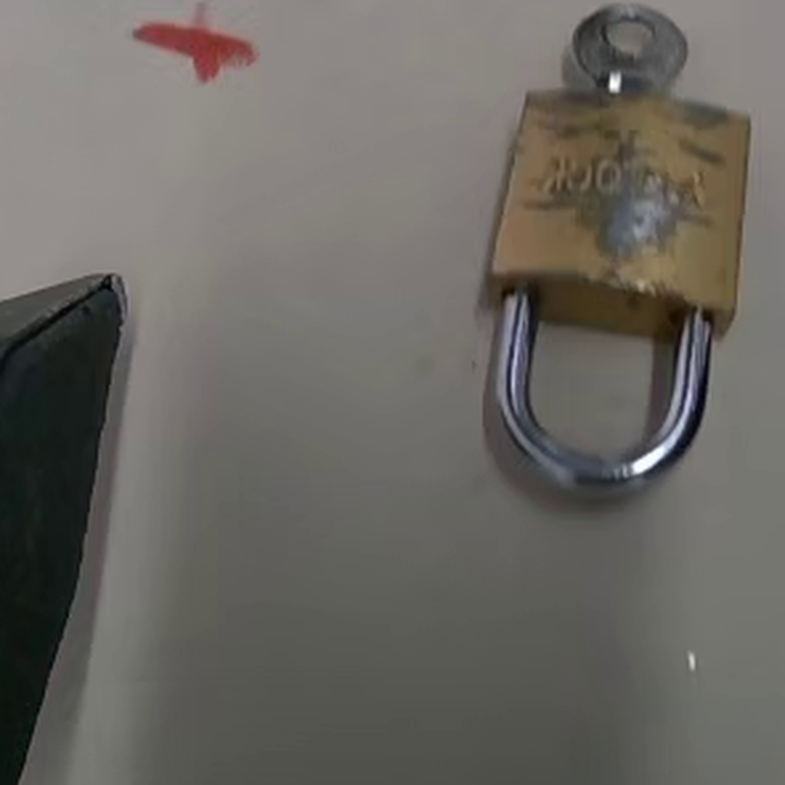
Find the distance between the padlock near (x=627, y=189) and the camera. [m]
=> approx. 0.100 m
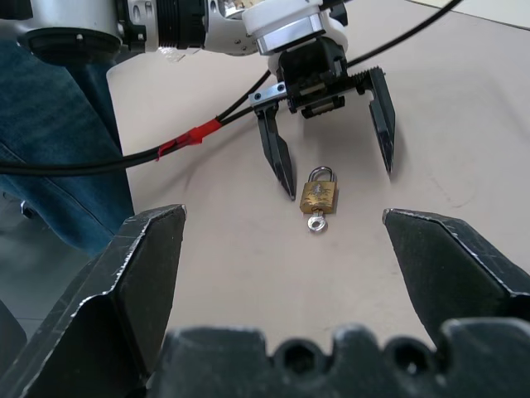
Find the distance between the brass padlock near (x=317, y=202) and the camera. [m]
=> approx. 0.229 m
